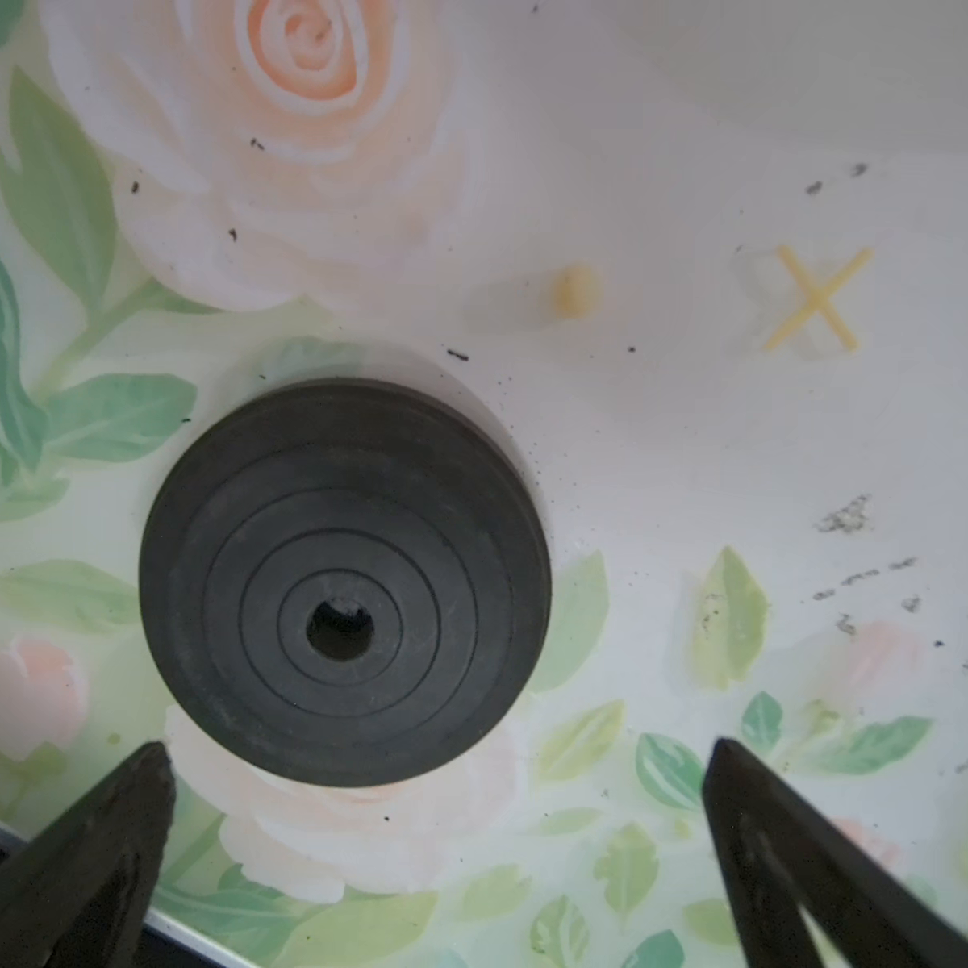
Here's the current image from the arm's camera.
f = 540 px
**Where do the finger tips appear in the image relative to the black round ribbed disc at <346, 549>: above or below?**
below

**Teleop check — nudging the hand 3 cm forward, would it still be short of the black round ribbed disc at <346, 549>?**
yes

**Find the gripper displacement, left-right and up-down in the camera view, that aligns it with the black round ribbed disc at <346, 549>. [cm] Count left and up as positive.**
2.5, 1.0

